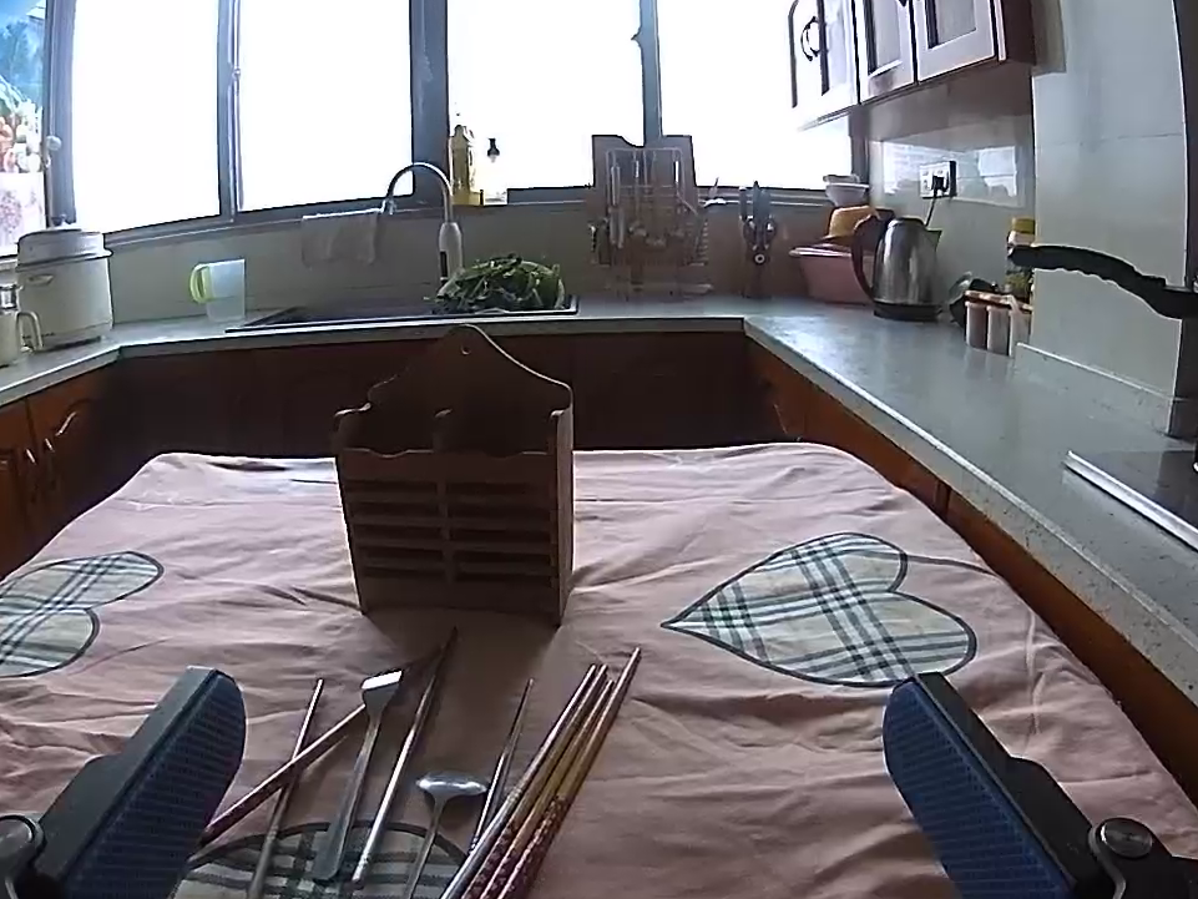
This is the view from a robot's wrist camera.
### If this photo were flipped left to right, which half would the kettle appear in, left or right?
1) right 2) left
2)

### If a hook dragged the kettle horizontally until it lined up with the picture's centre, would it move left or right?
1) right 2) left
2)

